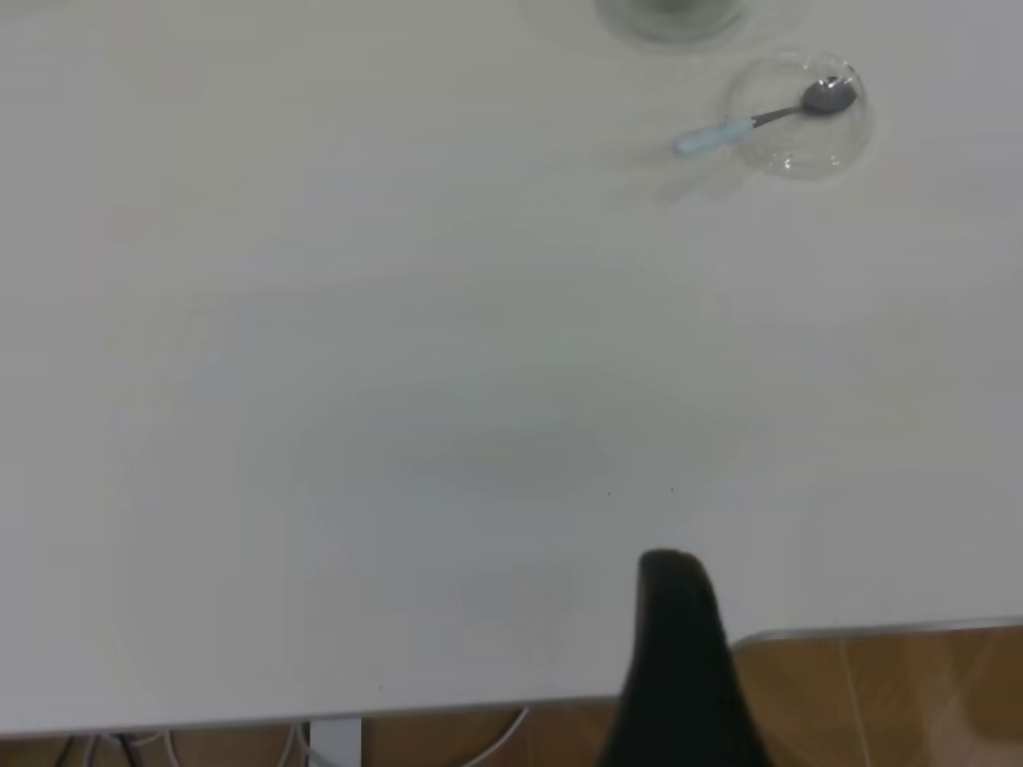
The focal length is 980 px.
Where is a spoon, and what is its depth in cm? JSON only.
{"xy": [833, 95], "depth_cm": 59.1}
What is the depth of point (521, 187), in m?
0.569
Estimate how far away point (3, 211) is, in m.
0.562
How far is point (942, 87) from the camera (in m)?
0.596
